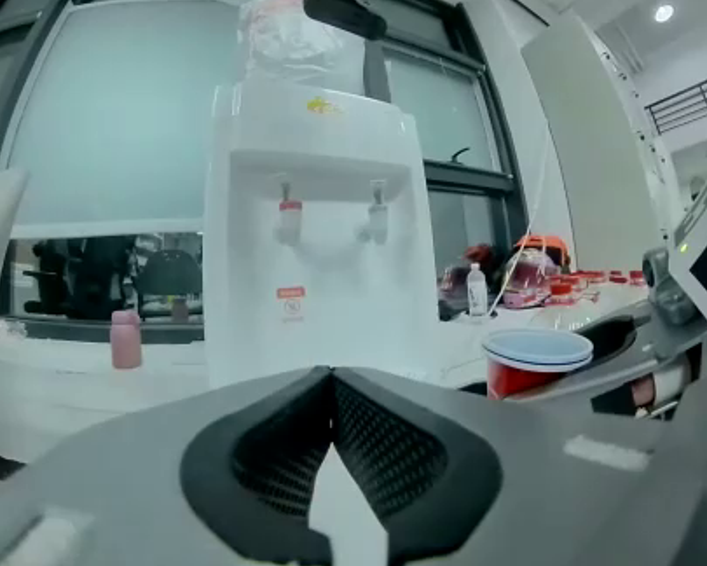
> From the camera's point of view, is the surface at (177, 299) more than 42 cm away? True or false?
true
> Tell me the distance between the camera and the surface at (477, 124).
Around 136 cm.
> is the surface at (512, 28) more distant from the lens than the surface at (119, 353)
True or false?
true
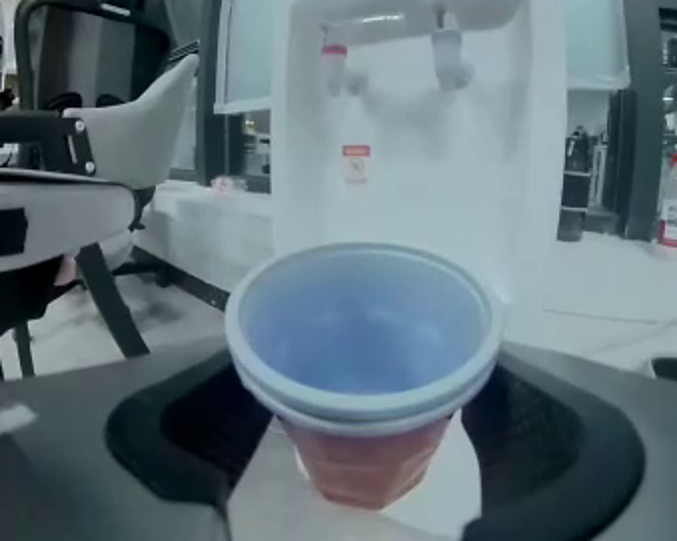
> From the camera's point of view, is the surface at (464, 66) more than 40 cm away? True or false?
false
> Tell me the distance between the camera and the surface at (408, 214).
Around 29 cm.
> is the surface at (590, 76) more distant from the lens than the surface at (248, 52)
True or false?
false
